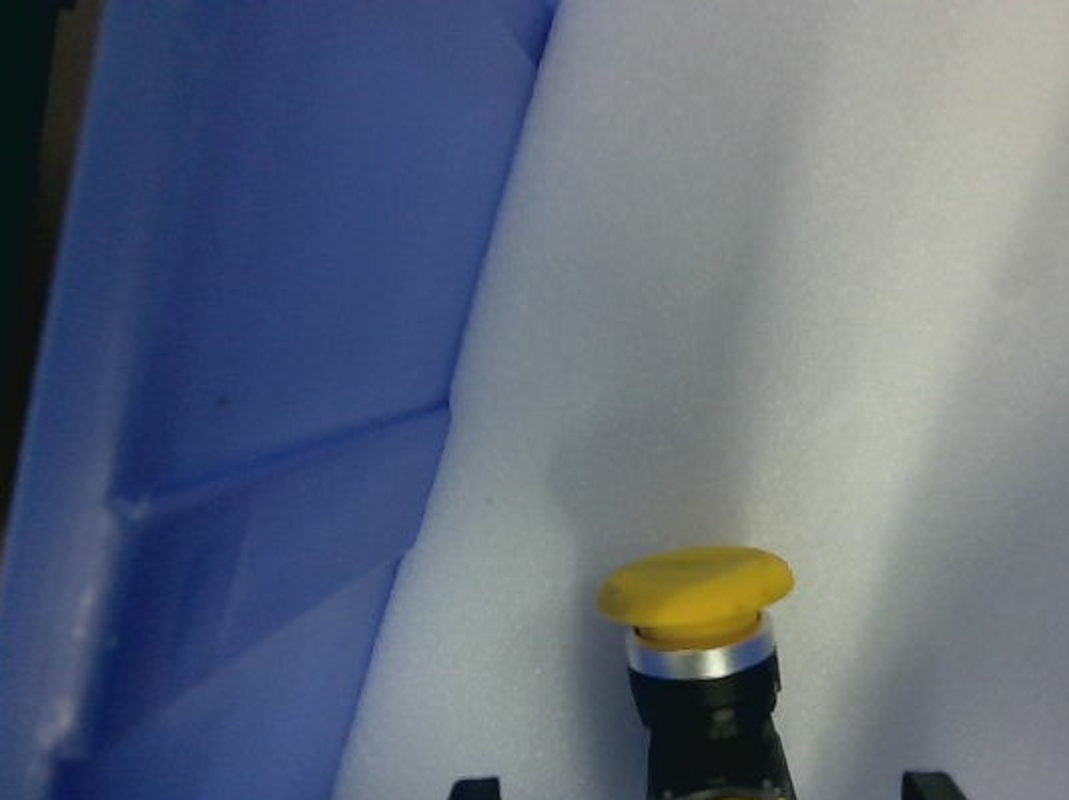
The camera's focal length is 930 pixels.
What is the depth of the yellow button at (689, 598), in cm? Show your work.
Real size ≈ 3.5 cm
Opposite edges: (598, 598), (779, 598)
Apparent size = 779 - 598 = 181 px
Depth = focal length × real size / apparent size = 930 × 3.5 / 181 = 18.0 cm
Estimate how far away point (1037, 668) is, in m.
0.20
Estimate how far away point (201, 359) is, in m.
0.10
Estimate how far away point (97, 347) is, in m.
0.09
